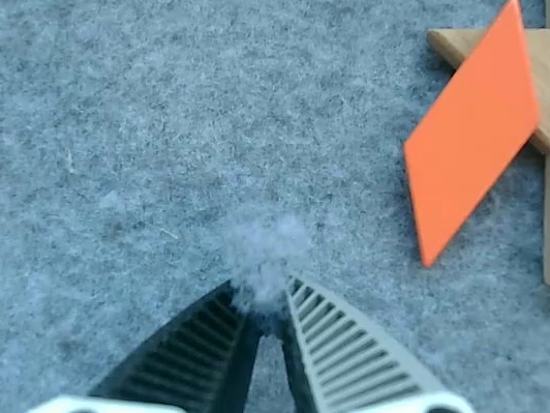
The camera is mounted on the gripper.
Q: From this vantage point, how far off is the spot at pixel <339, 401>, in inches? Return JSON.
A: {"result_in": 3.1}
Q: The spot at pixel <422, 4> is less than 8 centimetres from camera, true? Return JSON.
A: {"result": false}
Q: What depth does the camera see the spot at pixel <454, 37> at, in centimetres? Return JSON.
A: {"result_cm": 12.5}
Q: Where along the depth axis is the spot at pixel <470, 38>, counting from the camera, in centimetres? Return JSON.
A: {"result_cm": 12.4}
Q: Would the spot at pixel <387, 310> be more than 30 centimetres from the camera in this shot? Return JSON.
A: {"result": false}
